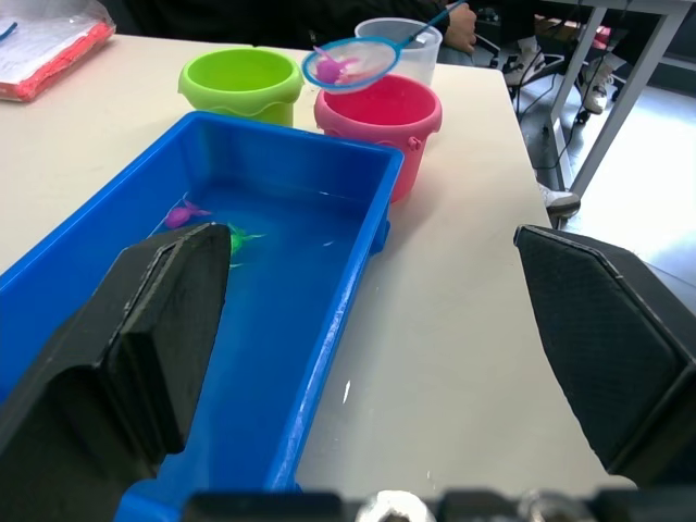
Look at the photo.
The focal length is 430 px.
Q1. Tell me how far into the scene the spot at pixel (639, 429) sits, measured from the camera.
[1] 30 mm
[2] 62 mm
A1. 2

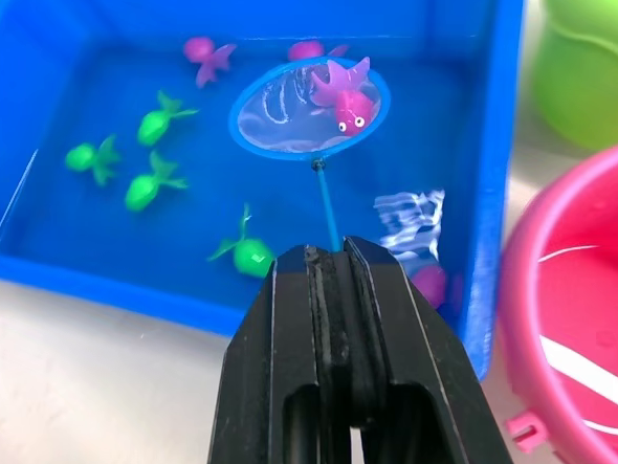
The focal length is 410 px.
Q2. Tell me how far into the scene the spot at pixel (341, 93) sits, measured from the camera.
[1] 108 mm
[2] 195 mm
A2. 2

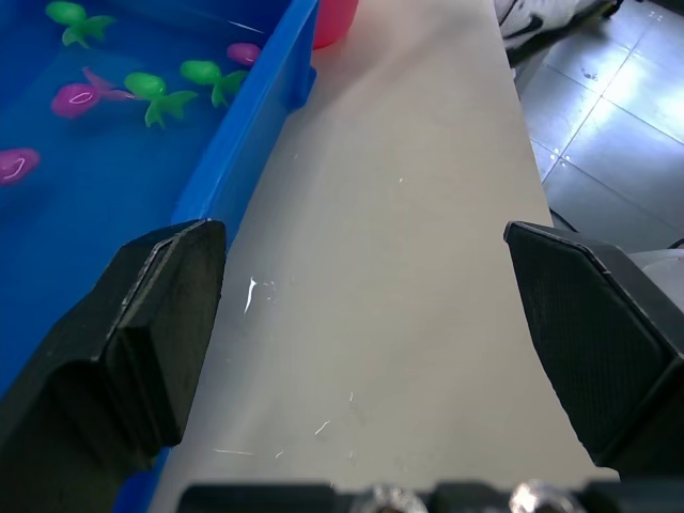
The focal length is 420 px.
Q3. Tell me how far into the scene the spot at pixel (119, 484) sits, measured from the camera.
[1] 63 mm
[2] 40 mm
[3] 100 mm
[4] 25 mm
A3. 1

